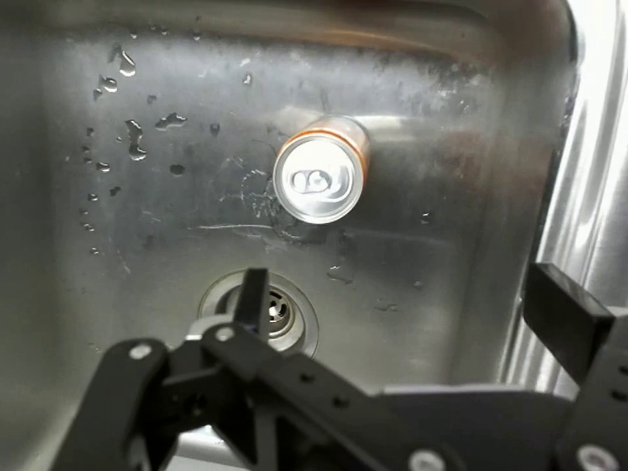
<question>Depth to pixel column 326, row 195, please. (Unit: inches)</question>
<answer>11.7 in.</answer>
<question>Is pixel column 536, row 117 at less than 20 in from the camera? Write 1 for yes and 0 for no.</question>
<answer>1</answer>
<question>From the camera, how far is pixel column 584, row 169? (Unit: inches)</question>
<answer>9.6 in.</answer>
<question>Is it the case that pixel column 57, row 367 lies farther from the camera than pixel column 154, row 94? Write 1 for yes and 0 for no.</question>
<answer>1</answer>
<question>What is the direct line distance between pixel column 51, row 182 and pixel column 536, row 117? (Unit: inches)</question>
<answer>14.5 in.</answer>
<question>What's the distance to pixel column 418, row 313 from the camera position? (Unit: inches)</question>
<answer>16.0 in.</answer>
